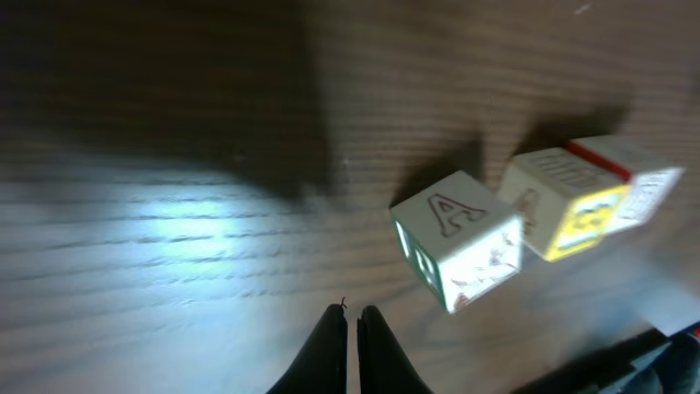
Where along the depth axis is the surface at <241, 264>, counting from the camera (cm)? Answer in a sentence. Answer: The distance between the lens and the surface at <241, 264> is 11.2 cm.
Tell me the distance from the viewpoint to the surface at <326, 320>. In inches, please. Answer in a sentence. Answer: Measured from the camera, the surface at <326, 320> is 3.2 in away.
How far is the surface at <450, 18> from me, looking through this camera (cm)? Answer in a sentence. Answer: From the viewpoint of this photo, the surface at <450, 18> is 9.6 cm away.
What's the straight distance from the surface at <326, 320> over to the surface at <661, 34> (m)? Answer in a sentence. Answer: The real-world distance between the surface at <326, 320> and the surface at <661, 34> is approximately 0.167 m.
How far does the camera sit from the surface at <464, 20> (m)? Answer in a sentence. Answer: The z-distance from the camera to the surface at <464, 20> is 0.099 m.
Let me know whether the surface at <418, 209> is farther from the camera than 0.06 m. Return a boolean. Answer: true
